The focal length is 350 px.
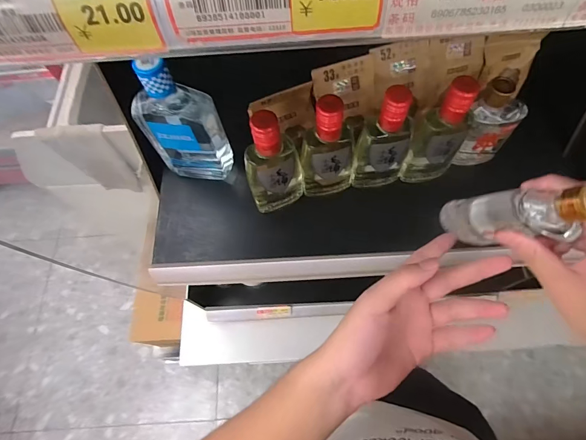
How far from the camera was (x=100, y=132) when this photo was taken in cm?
67.9

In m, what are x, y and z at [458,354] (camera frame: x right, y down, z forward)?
(0.695, 0.561, 1.477)

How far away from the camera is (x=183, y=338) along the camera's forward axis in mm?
718

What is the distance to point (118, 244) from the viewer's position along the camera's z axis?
174.4cm

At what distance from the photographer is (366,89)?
383 mm

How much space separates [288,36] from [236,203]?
0.400 metres

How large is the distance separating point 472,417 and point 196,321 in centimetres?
59.8

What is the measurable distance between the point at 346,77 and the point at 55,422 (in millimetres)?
1802

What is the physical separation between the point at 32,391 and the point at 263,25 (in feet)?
6.496

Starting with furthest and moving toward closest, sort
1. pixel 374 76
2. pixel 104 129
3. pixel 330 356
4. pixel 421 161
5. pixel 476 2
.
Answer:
pixel 104 129 > pixel 421 161 > pixel 374 76 > pixel 330 356 > pixel 476 2

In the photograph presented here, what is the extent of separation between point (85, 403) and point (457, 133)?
1.763 meters

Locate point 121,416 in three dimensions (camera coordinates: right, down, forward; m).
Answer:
(-0.706, 0.806, 1.490)

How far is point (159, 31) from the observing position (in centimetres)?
11.7

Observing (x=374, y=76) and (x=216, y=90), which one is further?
(x=216, y=90)

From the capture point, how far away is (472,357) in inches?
58.03

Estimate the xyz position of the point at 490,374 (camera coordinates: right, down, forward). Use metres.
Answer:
(0.819, 0.637, 1.457)

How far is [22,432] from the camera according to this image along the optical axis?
4.932 ft

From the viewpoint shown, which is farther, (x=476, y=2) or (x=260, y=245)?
(x=260, y=245)

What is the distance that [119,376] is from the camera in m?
1.548

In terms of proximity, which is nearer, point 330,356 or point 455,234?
point 330,356

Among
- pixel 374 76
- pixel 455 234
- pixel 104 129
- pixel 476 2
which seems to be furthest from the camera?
pixel 104 129

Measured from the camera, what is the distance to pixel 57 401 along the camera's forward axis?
1.510m

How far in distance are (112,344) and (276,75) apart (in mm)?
1504
